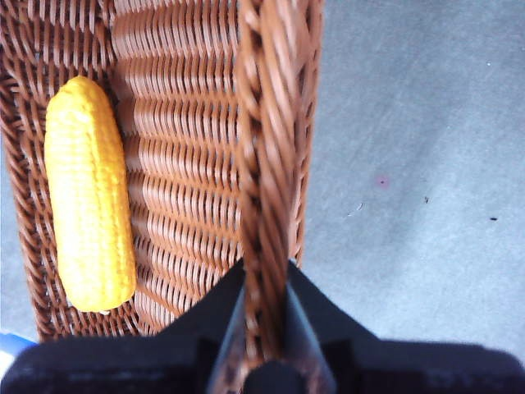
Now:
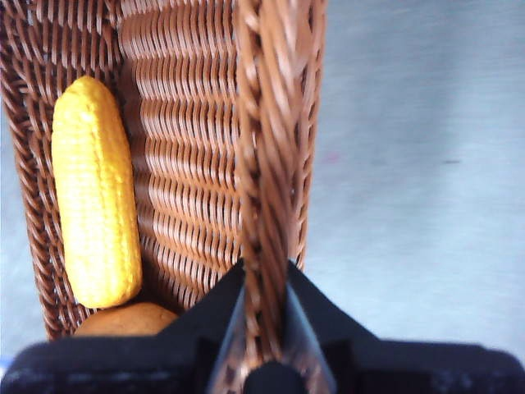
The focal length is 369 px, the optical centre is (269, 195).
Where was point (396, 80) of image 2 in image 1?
[467, 126]
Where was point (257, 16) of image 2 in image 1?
moved
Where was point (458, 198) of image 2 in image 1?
[486, 252]
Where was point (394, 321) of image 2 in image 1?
hidden
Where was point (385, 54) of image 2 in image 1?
[465, 98]
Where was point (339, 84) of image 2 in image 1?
[412, 112]
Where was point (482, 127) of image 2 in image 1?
out of view
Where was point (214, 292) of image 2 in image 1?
on the gripper
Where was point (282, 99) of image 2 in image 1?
moved
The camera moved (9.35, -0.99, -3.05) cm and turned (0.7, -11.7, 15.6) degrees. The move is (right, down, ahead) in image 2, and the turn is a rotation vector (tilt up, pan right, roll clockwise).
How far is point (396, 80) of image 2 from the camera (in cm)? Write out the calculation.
Match in image 1: (467, 126)
Lens distortion: small
Corrected for the turn = (467, 126) rotated by (-0.7, 11.7, -15.6) degrees = (545, 53)
Parallax in x = 545 - 396 = 149 px
Pixels from centre = 545 - 269 = 276 px
Depth = (focal length * move right - pixels from centre * move ahead) / parallax = (369 * 9.35 - 276 * (-3.05)) / 149 = (3450.15 - (-841.8)) / 149 = 4291.95 / 149 = 28.8 cm
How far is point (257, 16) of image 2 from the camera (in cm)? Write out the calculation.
Match in image 1: it moved, so can't triangulate
Depth by eye ≈ 9.6 cm
